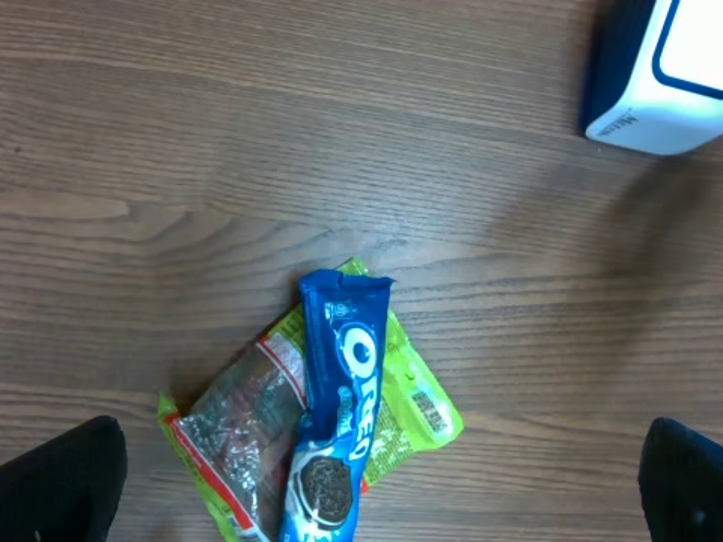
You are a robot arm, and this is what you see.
L/R of the blue wrapper w.r.t. gripper: Left.
the green packet horizontal side vs hand: Left.
the blue wrapper ahead of fingertips along the gripper's pointing direction: 181 millimetres.
